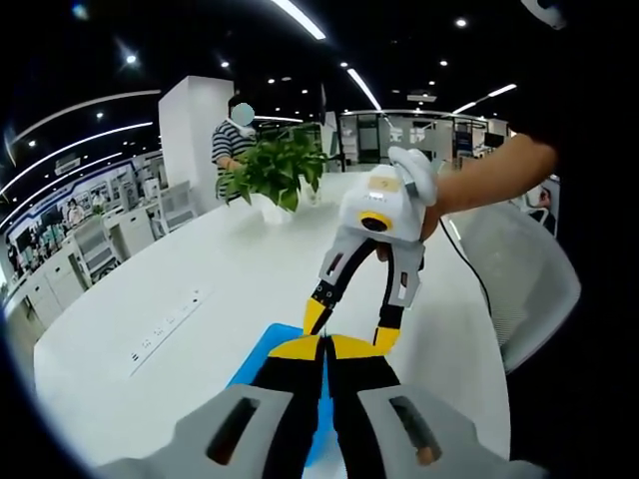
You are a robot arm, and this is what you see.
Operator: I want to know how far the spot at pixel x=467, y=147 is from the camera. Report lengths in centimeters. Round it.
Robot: 443 centimeters, roughly.
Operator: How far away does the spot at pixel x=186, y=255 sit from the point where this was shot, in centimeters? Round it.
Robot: Depth: 60 centimeters.
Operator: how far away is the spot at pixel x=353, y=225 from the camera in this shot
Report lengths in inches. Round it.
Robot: It's about 7 inches away.
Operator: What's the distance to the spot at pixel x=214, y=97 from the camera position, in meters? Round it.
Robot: Roughly 2.50 meters from the viewpoint.
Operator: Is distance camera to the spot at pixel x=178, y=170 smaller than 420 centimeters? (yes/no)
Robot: yes
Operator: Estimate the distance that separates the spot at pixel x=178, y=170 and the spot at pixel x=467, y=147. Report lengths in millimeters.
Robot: They're about 6698 millimeters apart.
